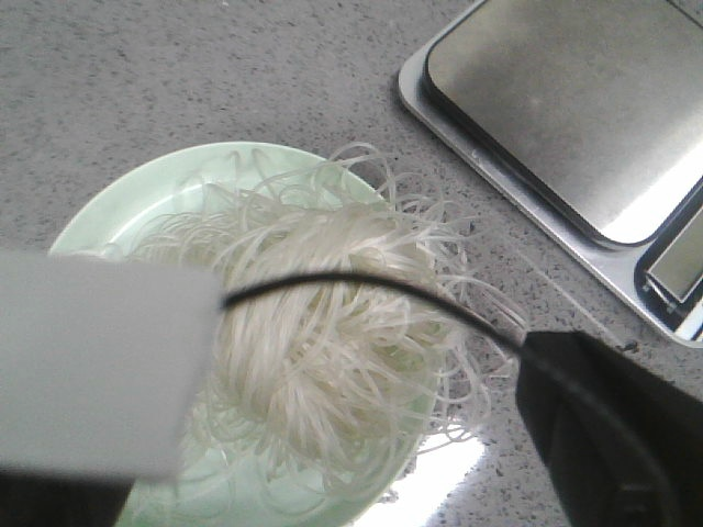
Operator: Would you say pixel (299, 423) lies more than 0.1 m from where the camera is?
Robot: Yes
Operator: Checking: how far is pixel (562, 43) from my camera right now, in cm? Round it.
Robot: Approx. 28 cm
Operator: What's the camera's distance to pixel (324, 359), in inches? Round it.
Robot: Approx. 8 in
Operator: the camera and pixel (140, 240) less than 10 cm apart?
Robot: No
